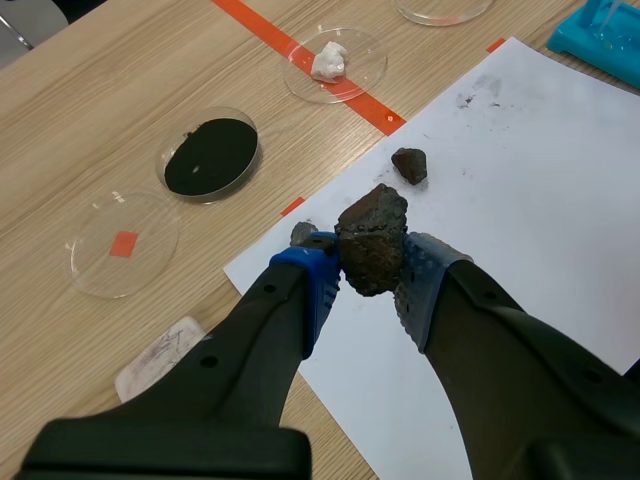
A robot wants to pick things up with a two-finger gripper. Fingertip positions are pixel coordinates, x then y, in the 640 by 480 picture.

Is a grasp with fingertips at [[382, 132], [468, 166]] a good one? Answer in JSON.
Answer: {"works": false, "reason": "misses"}

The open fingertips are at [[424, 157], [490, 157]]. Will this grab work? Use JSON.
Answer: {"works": false, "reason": "finger_hits_object"}

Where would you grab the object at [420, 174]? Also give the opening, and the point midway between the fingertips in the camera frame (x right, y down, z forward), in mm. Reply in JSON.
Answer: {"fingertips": [[377, 170], [442, 170]], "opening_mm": 45, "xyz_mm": [61, -55, 282]}

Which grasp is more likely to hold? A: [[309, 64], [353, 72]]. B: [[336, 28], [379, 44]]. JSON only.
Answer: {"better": "A", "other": "misses"}

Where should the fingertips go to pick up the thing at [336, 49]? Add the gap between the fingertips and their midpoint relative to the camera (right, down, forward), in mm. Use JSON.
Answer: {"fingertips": [[305, 66], [354, 60]], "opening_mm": 43, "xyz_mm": [5, -161, 342]}

